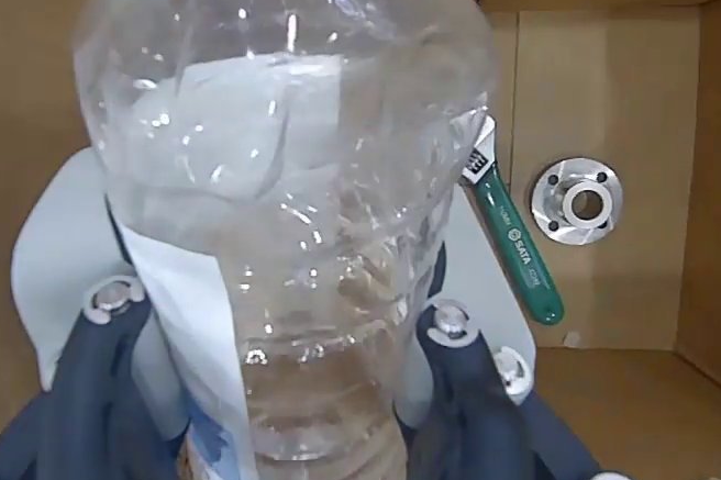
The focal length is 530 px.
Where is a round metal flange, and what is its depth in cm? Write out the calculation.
Pixel: (575, 201)
Opposite edges: (530, 201), (622, 201)
Size in pixels = 622 − 530 = 92 px
Real size ≈ 5.4 cm
Distance from the camera = focal length × real size / size in pixels = 530 × 5.4 / 92 = 31.1 cm
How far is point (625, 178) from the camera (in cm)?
31.2
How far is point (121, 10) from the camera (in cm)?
8.0
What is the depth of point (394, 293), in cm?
9.1
